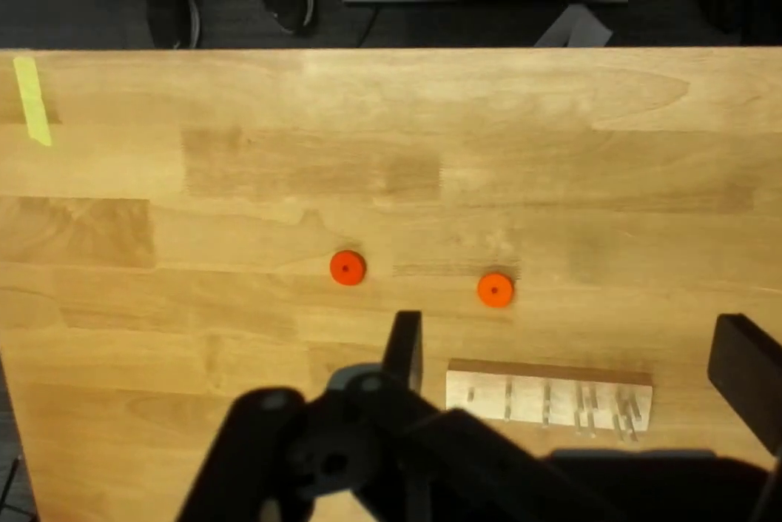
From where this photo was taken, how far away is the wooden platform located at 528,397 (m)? 0.580
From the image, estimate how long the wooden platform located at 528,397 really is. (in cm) 21.6
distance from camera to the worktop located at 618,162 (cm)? 51.4
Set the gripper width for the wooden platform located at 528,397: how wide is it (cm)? 6.7
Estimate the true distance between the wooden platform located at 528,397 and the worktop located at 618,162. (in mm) 259
